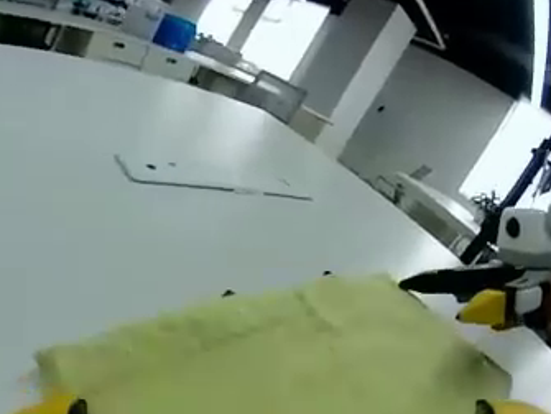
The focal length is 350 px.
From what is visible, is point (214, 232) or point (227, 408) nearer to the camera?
point (227, 408)

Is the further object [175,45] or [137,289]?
[175,45]

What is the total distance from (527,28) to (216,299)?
4.20 m

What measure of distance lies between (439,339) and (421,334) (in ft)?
0.10

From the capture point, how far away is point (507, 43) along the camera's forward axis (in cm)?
323.4

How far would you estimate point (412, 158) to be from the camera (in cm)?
479.8

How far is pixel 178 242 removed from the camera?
0.25 m

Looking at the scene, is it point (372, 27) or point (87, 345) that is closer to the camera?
point (87, 345)

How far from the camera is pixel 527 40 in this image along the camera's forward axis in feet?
9.29

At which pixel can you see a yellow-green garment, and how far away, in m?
(280, 342), 0.198 m

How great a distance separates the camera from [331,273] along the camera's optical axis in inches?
12.78

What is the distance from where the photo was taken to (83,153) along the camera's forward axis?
0.29 meters

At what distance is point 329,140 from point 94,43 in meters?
3.38

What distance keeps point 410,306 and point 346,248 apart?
0.11 meters

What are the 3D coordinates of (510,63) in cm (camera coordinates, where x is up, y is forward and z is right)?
(207.8, 359.4, 311.0)

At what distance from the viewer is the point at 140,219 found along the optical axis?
249 millimetres

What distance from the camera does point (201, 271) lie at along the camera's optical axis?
231 mm

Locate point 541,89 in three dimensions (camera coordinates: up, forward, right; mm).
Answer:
(1570, 3099, 3169)
